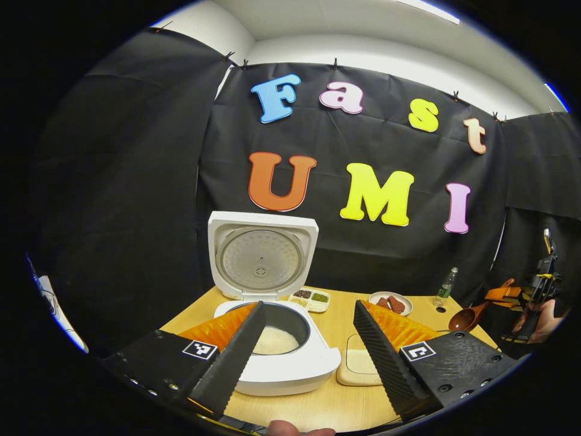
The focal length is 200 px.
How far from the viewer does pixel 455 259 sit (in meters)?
0.650

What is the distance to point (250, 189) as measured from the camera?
84.7cm

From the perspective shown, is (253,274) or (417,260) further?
(417,260)

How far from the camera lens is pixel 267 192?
2.781ft

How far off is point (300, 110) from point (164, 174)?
0.693 m

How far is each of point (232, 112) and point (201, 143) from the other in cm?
23.2

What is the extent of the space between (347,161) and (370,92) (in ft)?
1.539

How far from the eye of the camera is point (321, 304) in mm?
607

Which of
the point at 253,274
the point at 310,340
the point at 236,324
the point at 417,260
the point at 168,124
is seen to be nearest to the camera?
the point at 236,324

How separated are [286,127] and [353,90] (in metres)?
0.417

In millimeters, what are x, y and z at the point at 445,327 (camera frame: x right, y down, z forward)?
(503, 429, 388)

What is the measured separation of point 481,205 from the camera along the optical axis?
58.6 cm

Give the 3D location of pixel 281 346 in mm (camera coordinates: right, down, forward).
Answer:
(-34, 332, 351)

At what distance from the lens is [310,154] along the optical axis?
2.693 ft

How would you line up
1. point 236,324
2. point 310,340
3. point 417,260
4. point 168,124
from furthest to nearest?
point 417,260 > point 168,124 > point 310,340 > point 236,324

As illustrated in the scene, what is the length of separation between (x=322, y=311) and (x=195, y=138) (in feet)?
3.167

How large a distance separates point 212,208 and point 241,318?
2.735 ft

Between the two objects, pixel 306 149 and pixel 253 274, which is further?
pixel 306 149

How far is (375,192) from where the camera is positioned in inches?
31.27

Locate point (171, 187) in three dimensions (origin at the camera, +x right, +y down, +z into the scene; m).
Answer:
(-0.510, -0.146, 0.700)

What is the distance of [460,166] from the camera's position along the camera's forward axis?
64.6 cm

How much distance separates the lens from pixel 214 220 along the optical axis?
12.78 inches

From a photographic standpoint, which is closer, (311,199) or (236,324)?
(236,324)
